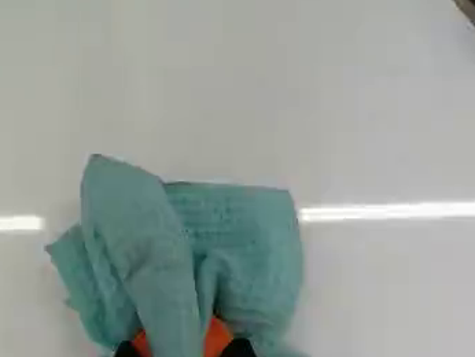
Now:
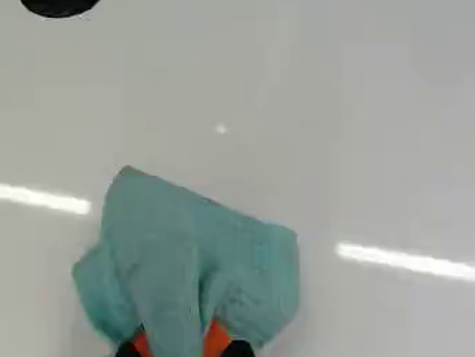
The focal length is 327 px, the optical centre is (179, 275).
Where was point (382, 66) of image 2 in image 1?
[195, 46]
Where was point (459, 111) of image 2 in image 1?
[290, 83]
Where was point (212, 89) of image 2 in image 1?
out of view
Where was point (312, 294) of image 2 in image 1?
hidden
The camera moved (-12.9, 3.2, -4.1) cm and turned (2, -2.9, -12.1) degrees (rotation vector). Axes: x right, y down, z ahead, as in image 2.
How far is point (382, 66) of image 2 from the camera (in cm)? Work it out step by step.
In image 1: (195, 46)
Lens distortion: small
With the camera's turn undone = (195, 46) rotated by (-2, 2.9, 12.1) degrees = (257, 71)
Disparity in x = 257 - 382 = -125 px
Pixels from centre = 257 - 179 = 78 px
Depth = (focal length * move right - pixels from centre * move ahead) / disparity = (327 * (-12.9) - 78 * (-4.1)) / (-125) = (-4218.3 - (-319.8)) / (-125) = -3898.5 / (-125) = 31.2 cm
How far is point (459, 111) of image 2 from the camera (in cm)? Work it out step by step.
In image 1: (290, 83)
Lens distortion: too large to triangulate
Estimated depth: about 29.4 cm
